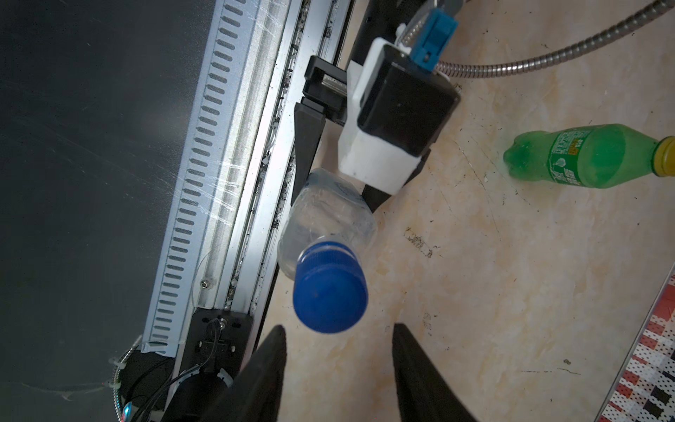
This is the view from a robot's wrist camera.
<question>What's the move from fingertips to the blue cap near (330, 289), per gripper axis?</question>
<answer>Left 0.4 centimeters, then up 1.8 centimeters, then forward 0.9 centimeters.</answer>
